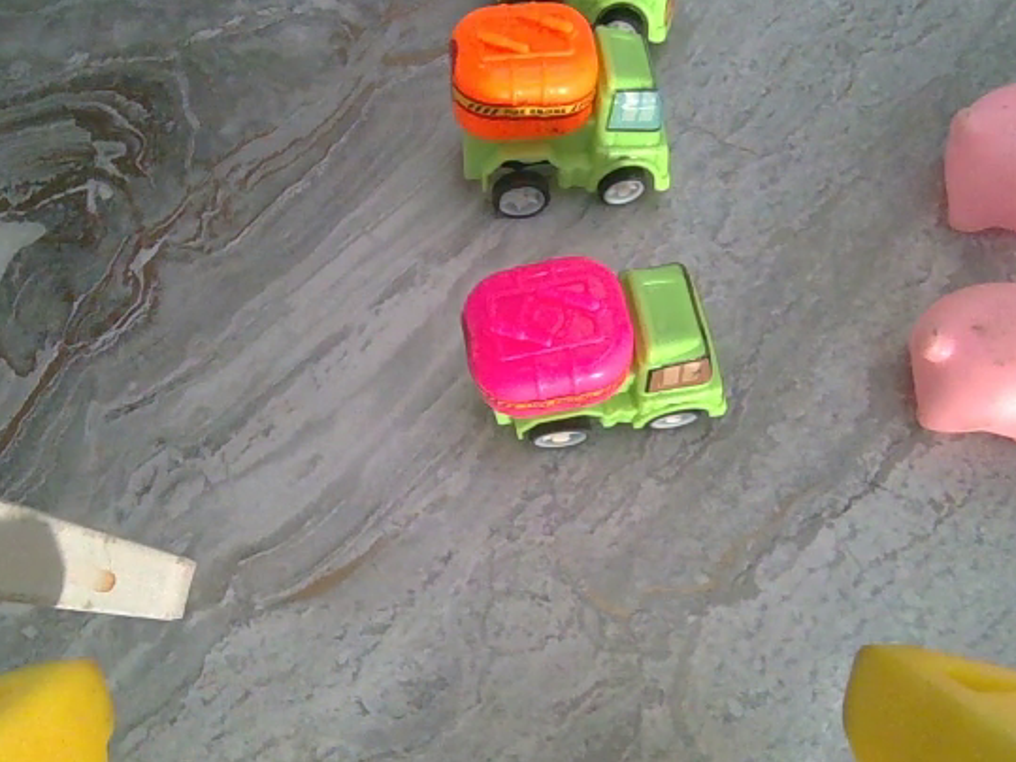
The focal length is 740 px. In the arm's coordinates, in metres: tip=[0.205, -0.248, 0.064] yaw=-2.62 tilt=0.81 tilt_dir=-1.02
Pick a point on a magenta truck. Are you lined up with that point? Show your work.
Magenta truck: pixel (594, 347)
Going straight down, the gripper lands at: (480, 694)
Error right in the picture ≈ 0.020 m
Error up in the picture ≈ 0.055 m
Picture right, in the arm's axes = (cos(yaw), sin(yaw)) = (cos(-2.62), sin(-2.62)) = (-0.867, -0.498)
Picture up, in the arm's axes = (-sin(yaw), cos(yaw)) = (0.498, -0.867)
Move = error right · picture right + error up · picture up = 0.020 · (-0.867, -0.498) + 0.055 · (0.498, -0.867) = (0.010, -0.058) m
Goal = tip + move = (0.205, -0.248) + (0.010, -0.058) = (0.215, -0.306) m
Length of the move = √(0.010² + (-0.058)²) = 0.059 m
Lined up (within 0.02 m)? 0.059 ≥ 0.02, so no
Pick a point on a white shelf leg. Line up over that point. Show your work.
White shelf leg: pixel (19, 557)
Going straight down, the gripper lands at: (480, 694)
Error right in the picture ≈ -0.056 m
Error up in the picture ≈ 0.016 m
Picture right, in the arm's axes = (cos(yaw), sin(yaw)) = (cos(-2.62), sin(-2.62)) = (-0.867, -0.498)
Picture up, in the arm's axes = (-sin(yaw), cos(yaw)) = (0.498, -0.867)
Move = error right · picture right + error up · picture up = -0.056 · (-0.867, -0.498) + 0.016 · (0.498, -0.867) = (0.057, 0.014) m
Goal = tip + move = (0.205, -0.248) + (0.057, 0.014) = (0.262, -0.234) m
Length of the move = √(0.057² + 0.014²) = 0.059 m
Lined up before the move (within 0.02 m)? 0.059 ≥ 0.02, so no
